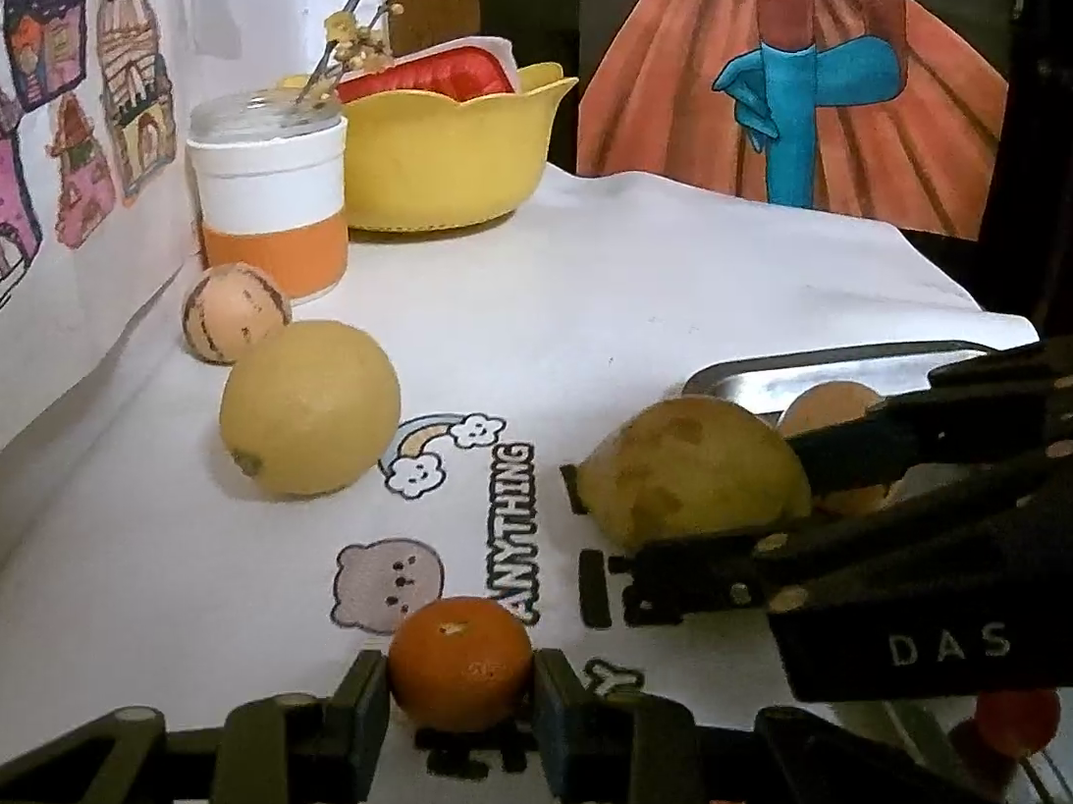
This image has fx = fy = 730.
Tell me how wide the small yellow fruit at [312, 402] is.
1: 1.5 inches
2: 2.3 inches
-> 2
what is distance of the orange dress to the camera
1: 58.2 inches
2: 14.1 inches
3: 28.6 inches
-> 3
